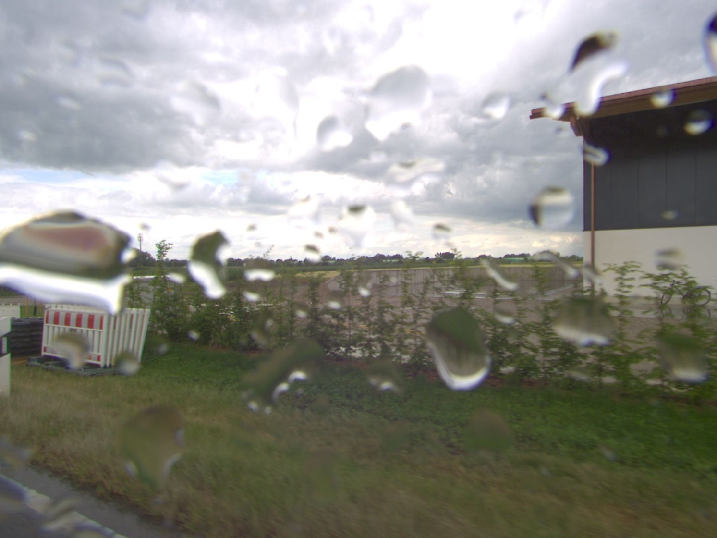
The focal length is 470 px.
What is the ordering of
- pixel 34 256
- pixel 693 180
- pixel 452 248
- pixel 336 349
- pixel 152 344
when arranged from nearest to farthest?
pixel 452 248
pixel 336 349
pixel 152 344
pixel 693 180
pixel 34 256

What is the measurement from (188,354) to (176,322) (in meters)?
1.24

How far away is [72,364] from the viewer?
31.8 feet

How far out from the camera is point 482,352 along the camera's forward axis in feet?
23.3

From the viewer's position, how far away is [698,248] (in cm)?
1873

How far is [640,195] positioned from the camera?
19760 mm

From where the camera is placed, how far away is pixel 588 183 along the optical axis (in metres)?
20.8

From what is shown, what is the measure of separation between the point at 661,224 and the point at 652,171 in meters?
2.15

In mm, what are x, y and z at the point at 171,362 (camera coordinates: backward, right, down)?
(-9238, -3658, 1757)

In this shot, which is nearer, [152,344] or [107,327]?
[107,327]

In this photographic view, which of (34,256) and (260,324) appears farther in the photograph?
(34,256)

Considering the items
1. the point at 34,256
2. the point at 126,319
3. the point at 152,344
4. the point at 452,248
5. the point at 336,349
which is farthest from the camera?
the point at 34,256

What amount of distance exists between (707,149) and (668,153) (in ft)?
4.21

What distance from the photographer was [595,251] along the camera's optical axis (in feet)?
67.7

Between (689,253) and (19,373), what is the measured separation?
72.2ft

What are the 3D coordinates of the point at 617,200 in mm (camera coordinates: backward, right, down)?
(-20234, 11127, -2836)

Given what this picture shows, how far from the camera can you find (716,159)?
18.4m

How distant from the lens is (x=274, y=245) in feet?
31.9

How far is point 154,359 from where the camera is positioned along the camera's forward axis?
9543mm

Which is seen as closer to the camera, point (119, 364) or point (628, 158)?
point (119, 364)

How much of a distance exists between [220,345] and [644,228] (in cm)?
1801

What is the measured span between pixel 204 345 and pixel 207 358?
0.93m

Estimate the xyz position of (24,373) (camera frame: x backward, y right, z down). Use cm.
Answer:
(-784, -554, 167)
